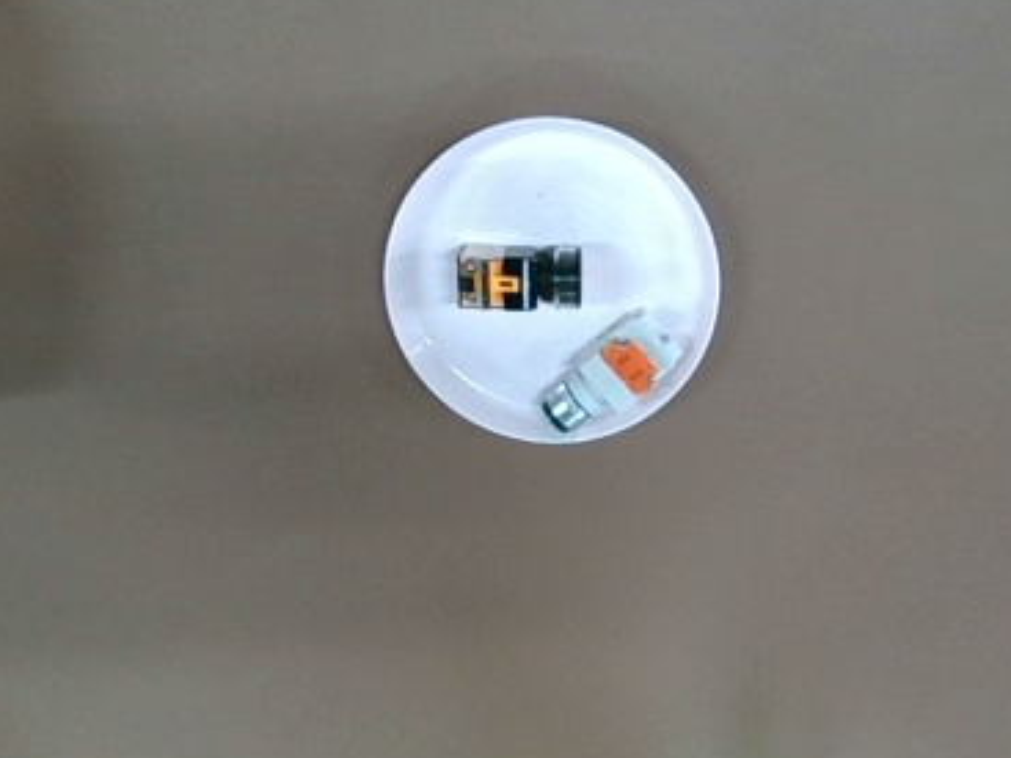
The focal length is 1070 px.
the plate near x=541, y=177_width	0.184 m
